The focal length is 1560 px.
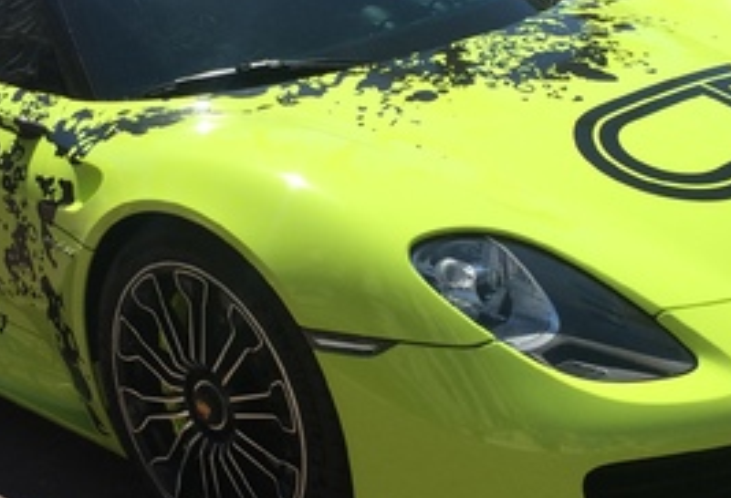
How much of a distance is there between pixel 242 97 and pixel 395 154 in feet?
1.64

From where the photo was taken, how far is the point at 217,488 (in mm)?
3102

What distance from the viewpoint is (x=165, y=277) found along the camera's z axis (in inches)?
119

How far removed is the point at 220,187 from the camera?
9.58 ft

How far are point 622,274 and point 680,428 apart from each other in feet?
0.97

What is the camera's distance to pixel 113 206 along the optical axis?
10.2 feet

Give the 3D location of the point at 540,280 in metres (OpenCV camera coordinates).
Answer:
(0.30, 0.05, 2.67)

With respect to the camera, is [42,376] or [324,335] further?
[42,376]

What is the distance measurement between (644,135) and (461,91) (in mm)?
401

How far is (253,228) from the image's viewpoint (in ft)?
9.25

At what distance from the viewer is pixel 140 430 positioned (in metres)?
3.25

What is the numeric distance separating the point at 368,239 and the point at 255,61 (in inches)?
35.4

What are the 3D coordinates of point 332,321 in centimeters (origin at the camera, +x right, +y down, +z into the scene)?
(-6, 12, 269)

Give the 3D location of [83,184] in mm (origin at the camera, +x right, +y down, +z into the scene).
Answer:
(-583, -133, 3193)

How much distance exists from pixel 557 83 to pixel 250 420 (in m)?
0.99

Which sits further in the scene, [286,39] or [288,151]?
[286,39]

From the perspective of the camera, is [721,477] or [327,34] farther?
[327,34]

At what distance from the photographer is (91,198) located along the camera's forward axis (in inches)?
124

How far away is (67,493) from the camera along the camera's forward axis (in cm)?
357

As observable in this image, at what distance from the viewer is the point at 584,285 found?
8.75 feet

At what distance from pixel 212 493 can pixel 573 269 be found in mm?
913
